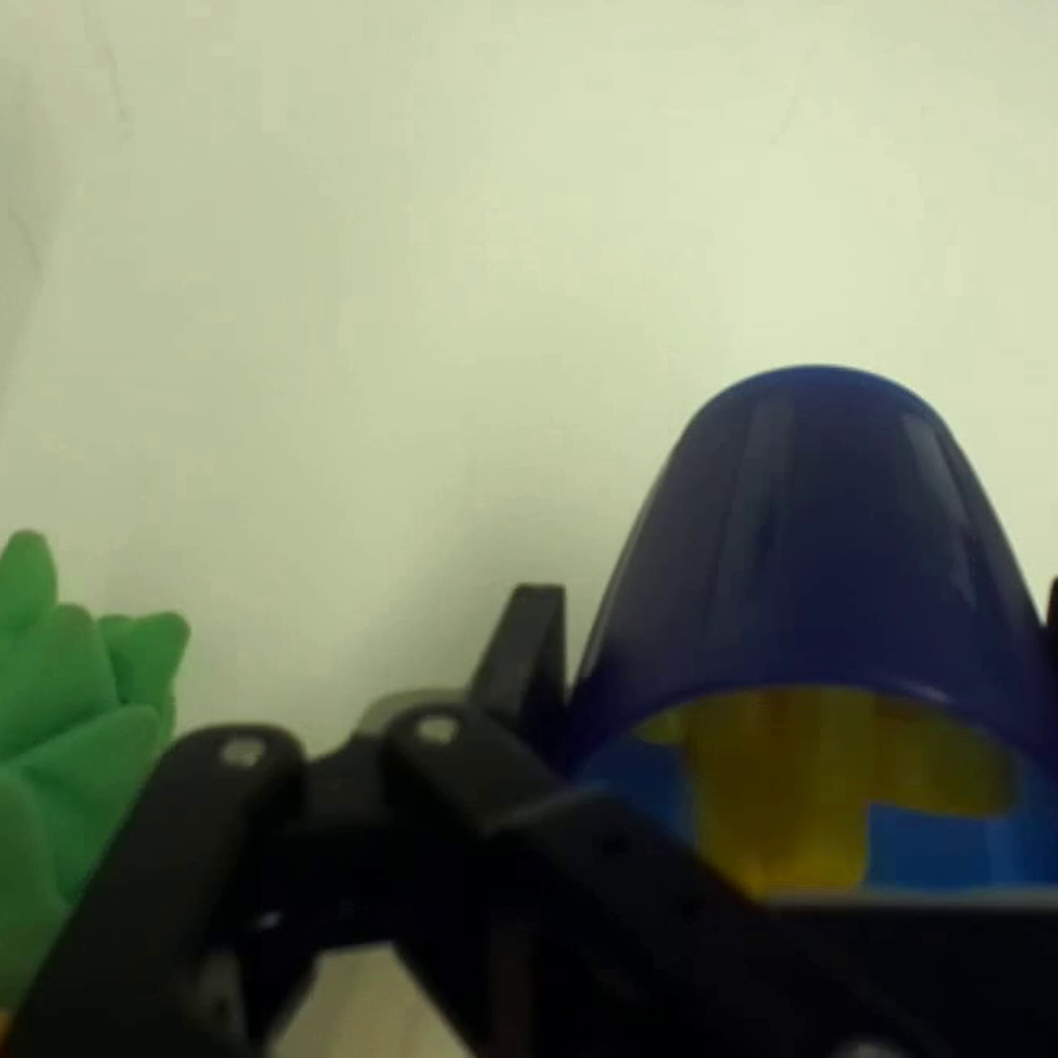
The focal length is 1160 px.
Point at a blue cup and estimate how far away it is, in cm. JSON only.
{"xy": [820, 551], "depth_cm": 14.7}
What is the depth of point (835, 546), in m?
0.148
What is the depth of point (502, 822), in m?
0.097
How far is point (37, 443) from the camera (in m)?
0.246
